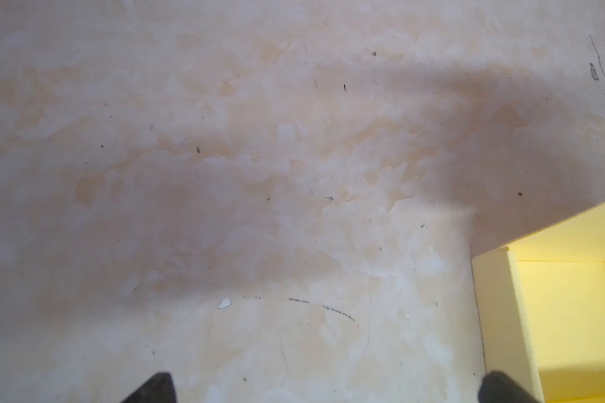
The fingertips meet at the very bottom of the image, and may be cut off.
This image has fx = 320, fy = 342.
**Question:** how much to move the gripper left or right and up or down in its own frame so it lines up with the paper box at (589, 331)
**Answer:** Right: 21.8 centimeters, down: 11.2 centimeters.

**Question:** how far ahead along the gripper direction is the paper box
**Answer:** Approx. 12.9 centimeters.

